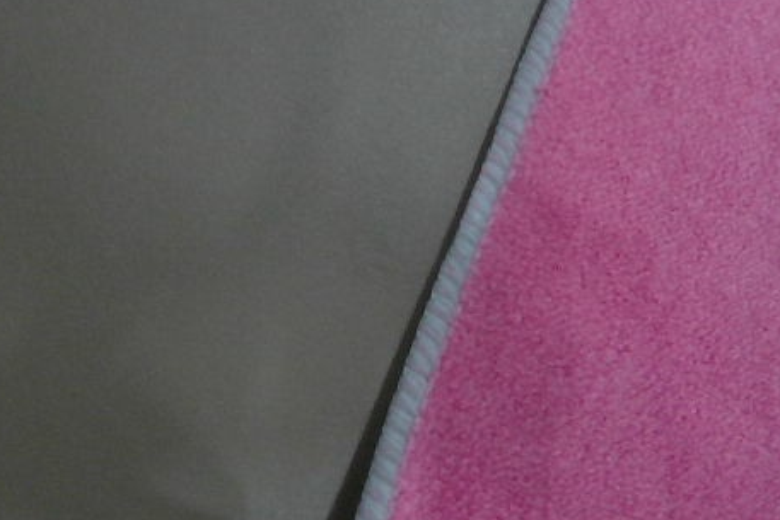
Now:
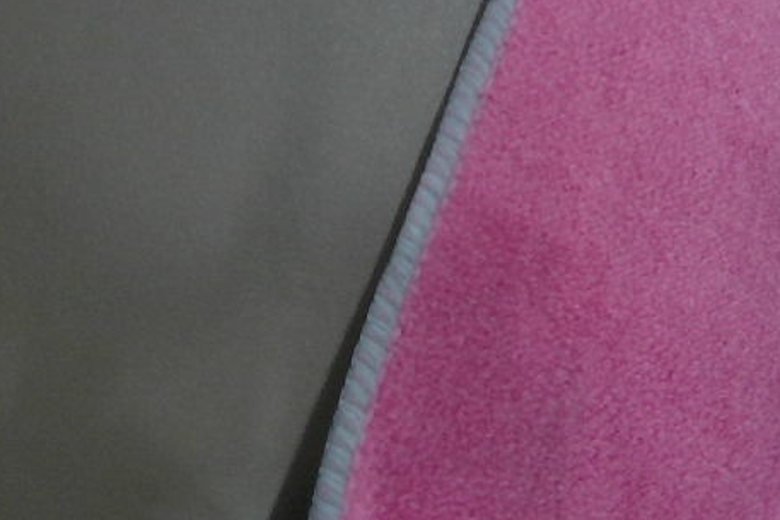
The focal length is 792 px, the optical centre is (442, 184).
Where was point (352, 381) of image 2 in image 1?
[416, 351]
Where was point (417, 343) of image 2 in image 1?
[477, 319]
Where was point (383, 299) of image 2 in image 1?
[446, 278]
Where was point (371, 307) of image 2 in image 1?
[435, 285]
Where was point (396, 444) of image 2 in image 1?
[458, 411]
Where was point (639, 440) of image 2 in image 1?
[682, 418]
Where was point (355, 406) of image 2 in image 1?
[419, 374]
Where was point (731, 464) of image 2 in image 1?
[769, 444]
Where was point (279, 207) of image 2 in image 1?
[353, 191]
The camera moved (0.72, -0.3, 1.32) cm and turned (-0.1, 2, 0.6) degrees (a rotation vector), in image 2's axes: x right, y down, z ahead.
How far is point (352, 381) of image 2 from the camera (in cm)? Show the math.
Match in image 1: (416, 351)
Lens distortion: small
Corrected for the turn = (416, 351) rotated by (0.1, -2, -0.6) degrees = (390, 350)
Parallax in x = 390 - 352 = 38 px
Pixels from centre = 390 - 442 = -52 px
Depth = (focal length × move right - pixels from centre × move ahead) / parallax = (792 × 0.72 - (-52) × 1.32) / 38 = (570.24 - (-68.64)) / 38 = 638.88 / 38 = 16.8 cm
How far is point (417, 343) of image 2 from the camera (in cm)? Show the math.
Match in image 1: (477, 319)
Lens distortion: small
Corrected for the turn = (477, 319) rotated by (0.1, -2, -0.6) degrees = (451, 317)
Parallax in x = 451 - 417 = 34 px
Pixels from centre = 451 - 442 = 9 px
Depth = (focal length × move right - pixels from centre × move ahead) / parallax = (792 × 0.72 - 9 × 1.32) / 34 = (570.24 - 11.88) / 34 = 558.36 / 34 = 16.4 cm
